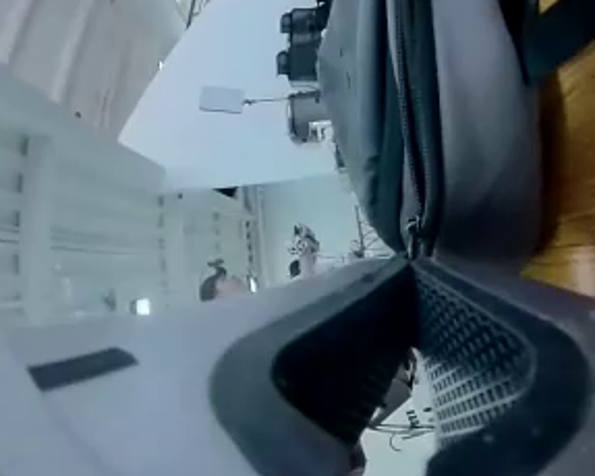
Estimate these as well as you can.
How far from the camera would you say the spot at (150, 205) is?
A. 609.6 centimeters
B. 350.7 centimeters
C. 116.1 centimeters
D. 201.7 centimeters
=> B.
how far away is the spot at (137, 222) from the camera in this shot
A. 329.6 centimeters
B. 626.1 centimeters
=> A.
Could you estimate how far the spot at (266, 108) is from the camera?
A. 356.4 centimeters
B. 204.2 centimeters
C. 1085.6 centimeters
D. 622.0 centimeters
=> A.
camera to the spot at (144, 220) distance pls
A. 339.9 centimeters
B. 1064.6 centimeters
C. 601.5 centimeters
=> A.
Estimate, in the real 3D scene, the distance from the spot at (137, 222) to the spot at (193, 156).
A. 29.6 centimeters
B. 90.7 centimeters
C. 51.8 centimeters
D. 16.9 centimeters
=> B.
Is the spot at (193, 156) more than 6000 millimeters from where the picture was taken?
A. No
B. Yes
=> A.
